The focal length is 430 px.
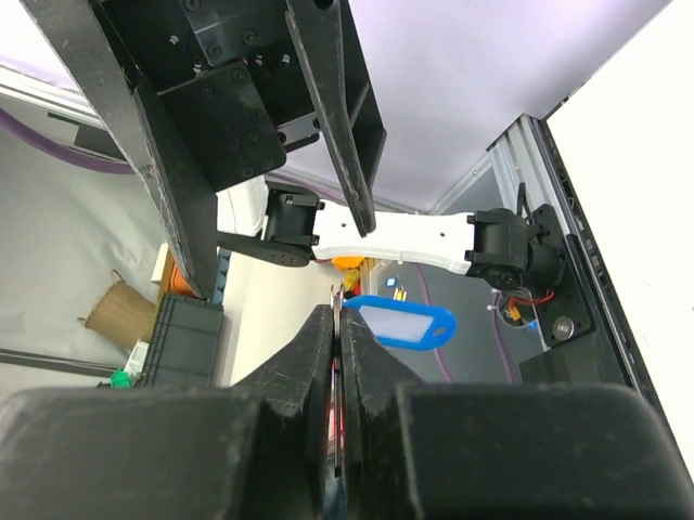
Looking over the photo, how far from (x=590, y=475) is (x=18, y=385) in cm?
266.9

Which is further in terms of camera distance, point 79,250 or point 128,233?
point 128,233

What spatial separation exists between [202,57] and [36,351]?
2576mm

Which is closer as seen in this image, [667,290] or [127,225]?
[667,290]

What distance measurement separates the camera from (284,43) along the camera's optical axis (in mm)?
178

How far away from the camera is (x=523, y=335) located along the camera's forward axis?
0.596m

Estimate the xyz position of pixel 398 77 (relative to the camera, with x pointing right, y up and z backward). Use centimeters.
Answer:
(8.2, 27.8, -65.3)

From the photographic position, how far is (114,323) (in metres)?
2.164

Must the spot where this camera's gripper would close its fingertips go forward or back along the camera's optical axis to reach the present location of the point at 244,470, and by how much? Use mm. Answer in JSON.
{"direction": "back", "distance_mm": 116}

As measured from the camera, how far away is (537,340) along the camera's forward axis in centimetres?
57.3

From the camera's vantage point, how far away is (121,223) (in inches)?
107.90

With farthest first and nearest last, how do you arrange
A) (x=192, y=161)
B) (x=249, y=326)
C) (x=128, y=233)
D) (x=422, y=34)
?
(x=128, y=233) → (x=249, y=326) → (x=422, y=34) → (x=192, y=161)

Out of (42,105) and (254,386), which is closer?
(254,386)

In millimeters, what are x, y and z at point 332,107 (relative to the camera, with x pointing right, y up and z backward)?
(-4, 50, -141)

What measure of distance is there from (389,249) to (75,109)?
0.559 meters

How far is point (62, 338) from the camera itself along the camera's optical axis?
2.248 metres

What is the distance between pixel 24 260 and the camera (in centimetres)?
237.7

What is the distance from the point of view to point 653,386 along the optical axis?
16.96 inches

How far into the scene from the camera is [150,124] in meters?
0.150

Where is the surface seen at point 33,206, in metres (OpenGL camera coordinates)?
(-1.890, 0.316, -2.558)

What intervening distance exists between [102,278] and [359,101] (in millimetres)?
2735

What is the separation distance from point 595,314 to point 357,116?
17.59 inches

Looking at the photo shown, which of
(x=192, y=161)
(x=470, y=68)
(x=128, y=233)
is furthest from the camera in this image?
(x=128, y=233)

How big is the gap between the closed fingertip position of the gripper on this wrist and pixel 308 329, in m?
0.035

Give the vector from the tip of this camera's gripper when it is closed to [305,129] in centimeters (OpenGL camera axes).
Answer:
(-1.6, 8.0, -5.4)

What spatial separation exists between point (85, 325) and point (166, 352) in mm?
471

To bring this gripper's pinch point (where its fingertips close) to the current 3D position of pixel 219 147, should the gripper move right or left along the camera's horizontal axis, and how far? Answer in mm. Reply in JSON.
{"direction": "left", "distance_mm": 54}
